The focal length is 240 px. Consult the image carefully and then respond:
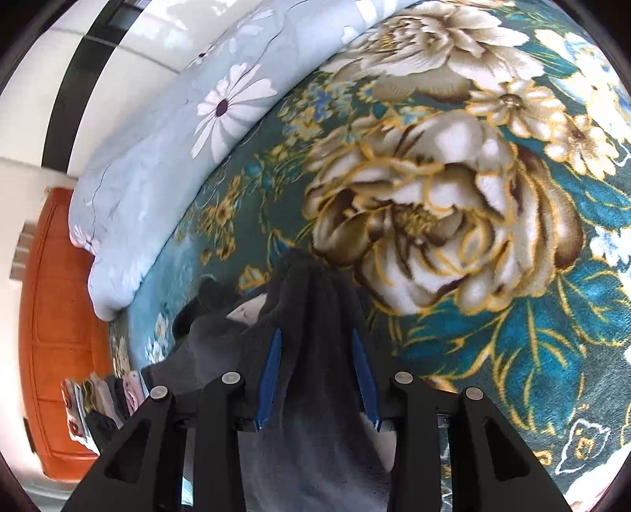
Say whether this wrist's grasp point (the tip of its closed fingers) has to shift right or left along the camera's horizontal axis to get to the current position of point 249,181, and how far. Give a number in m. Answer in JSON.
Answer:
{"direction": "left", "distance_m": 0.084}

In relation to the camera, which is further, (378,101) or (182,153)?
(182,153)

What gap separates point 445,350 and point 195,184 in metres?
0.42

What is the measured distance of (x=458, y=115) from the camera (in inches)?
5.61

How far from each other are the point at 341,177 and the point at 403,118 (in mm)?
81

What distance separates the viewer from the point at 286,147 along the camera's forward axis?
0.831 ft

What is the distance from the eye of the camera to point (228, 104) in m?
0.29

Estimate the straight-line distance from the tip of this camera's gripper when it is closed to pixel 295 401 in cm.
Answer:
3.8

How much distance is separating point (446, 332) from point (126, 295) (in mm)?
785

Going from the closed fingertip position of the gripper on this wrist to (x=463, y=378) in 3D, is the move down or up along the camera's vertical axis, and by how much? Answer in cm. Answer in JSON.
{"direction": "down", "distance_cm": 3.3}

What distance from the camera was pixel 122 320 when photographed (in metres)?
0.69

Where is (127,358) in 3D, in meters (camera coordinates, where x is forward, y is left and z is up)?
(0.633, 0.675, -0.320)

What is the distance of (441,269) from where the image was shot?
144mm

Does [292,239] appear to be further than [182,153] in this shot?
No

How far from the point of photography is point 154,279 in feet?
1.56

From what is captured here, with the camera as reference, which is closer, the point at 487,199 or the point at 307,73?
the point at 487,199

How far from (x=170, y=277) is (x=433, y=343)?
17.41 inches

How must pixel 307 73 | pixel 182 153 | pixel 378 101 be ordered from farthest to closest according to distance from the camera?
1. pixel 182 153
2. pixel 307 73
3. pixel 378 101

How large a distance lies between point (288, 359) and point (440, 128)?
0.660ft

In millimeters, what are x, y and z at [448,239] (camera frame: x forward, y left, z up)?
(143, -90, 21)

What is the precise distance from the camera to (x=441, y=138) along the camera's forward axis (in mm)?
151

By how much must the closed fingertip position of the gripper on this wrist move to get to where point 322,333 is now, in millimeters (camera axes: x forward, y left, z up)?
(4, -3, 0)

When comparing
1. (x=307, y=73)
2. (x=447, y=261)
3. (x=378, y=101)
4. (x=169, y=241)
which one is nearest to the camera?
(x=447, y=261)

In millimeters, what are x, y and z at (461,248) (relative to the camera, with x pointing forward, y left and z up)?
(137, -96, 14)

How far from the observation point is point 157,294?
1.480 ft

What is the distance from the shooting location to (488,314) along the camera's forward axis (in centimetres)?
12.0

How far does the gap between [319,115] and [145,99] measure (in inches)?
54.72
